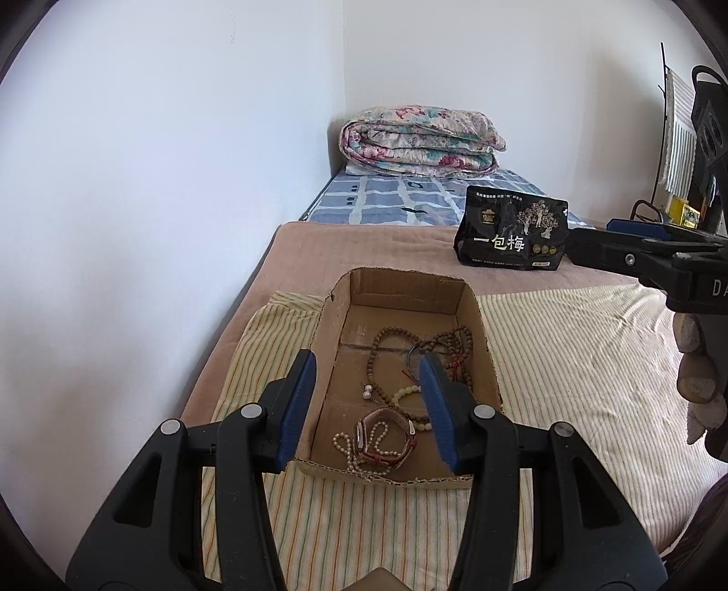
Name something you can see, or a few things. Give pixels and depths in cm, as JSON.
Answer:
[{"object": "folded floral quilt", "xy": [421, 140], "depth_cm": 107.1}, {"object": "brown blanket", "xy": [364, 245], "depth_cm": 57.1}]

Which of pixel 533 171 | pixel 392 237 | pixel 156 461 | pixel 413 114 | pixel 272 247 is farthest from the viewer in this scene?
pixel 533 171

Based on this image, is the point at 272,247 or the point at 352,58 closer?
the point at 272,247

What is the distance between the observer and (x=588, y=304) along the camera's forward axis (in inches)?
15.60

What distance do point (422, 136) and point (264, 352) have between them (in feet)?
3.582

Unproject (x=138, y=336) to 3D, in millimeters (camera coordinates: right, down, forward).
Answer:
(-235, 51, 217)

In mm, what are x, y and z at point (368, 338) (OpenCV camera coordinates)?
(4, 64, 347)

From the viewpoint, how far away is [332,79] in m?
1.010

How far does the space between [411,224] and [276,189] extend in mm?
338

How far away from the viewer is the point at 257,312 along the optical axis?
0.389 meters

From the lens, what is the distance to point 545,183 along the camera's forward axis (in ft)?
5.013

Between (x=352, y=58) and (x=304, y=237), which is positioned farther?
(x=352, y=58)

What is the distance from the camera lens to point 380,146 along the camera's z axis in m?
1.083

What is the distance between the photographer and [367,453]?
8.17 inches

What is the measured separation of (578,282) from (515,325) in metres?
0.249

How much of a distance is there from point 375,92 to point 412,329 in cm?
150.8

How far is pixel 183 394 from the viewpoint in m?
0.284

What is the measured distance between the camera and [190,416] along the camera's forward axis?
0.249 meters
